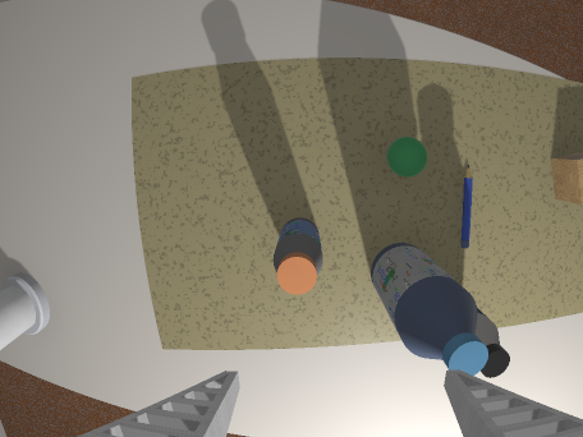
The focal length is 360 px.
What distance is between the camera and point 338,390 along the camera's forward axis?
435mm

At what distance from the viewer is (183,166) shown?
39.3 centimetres

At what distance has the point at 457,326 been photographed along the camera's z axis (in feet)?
0.75

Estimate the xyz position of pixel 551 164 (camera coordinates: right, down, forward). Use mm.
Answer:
(325, -74, 371)

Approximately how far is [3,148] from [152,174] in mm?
258

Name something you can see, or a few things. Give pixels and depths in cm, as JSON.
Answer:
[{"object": "bottle", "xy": [297, 263], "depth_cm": 26.7}, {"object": "ball", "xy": [407, 156], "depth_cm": 34.0}, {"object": "cube", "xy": [581, 178], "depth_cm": 32.0}, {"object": "pen", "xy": [467, 208], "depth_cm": 37.8}]

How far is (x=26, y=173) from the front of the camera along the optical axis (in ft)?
1.32

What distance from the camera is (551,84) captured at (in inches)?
13.93

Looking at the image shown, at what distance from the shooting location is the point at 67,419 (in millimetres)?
1502

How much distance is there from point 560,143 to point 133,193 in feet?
1.75

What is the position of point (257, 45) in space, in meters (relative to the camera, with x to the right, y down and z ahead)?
(-0.041, -0.190, 0.367)

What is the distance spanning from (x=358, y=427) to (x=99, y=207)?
0.45 meters

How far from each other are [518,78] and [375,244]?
0.897 feet

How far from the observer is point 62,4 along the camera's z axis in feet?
1.19

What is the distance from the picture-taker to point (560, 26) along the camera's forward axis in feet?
3.53
